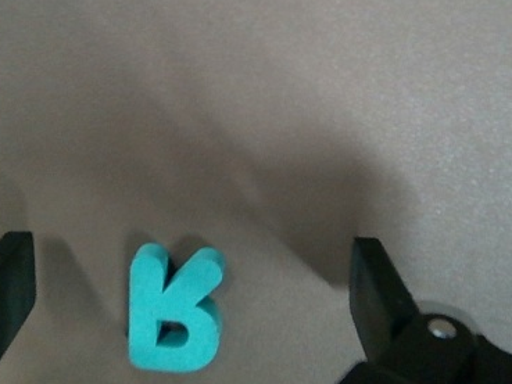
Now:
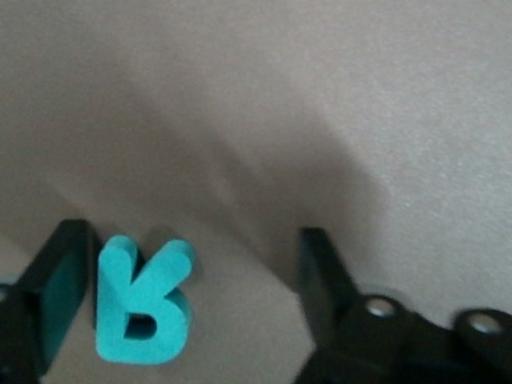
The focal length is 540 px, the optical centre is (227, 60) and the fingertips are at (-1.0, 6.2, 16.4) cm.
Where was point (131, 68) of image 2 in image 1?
[159, 78]
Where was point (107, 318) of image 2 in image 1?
[139, 325]
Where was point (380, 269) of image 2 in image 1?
[412, 277]
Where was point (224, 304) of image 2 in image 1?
[254, 312]
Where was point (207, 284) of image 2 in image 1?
[238, 292]
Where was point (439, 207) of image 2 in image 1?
[470, 214]
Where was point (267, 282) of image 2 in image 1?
[297, 289]
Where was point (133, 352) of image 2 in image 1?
[166, 360]
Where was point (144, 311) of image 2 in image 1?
[176, 318]
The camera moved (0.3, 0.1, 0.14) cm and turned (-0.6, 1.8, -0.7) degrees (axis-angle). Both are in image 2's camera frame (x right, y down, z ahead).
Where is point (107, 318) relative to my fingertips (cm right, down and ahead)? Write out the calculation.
In image 1: (139, 325)
Lens distortion: small
Corrected for the turn = (139, 325) rotated by (0.6, -1.8, 0.7) degrees = (119, 318)
Shift in x = 119 - 107 = 12 px
Pixels from centre = 119 - 227 = -108 px
Depth = (focal length * move right - pixels from centre * move ahead) / shift = (540 * 0.3 - (-108) * 0.14) / 12 = (162 - (-15.12)) / 12 = 177.12 / 12 = 14.8 cm
Right of the camera = (x - centre x) * depth / focal length = (107 - 227) * 14.8 / 540 = -3.3 cm
Down from the camera = (y - centre y) * depth / focal length = (318 - 60) * 14.8 / 540 = 7.1 cm
Offset = (right, down, depth) - fingertips = (-3.3, 7.1, 14.8) - (-1.0, 6.2, 16.4) = (-2.3, 0.9, -1.6) cm
Between the fingers? maybe
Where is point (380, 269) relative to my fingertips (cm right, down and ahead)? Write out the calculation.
In image 1: (412, 277)
Lens distortion: small
Corrected for the turn = (412, 277) rotated by (0.6, -1.8, 0.7) degrees = (390, 270)
Shift in x = 390 - 380 = 10 px
Pixels from centre = 390 - 227 = 163 px
Depth = (focal length * move right - pixels from centre * move ahead) / shift = (540 * 0.3 - 163 * 0.14) / 10 = (162 - 22.82) / 10 = 139.18 / 10 = 13.9 cm
Right of the camera = (x - centre x) * depth / focal length = (380 - 227) * 13.9 / 540 = 3.9 cm
Down from the camera = (y - centre y) * depth / focal length = (269 - 60) * 13.9 / 540 = 5.4 cm
Offset = (right, down, depth) - fingertips = (3.9, 5.4, 13.9) - (-1.0, 6.2, 16.4) = (4.9, -0.8, -2.5) cm
Between the fingers? no
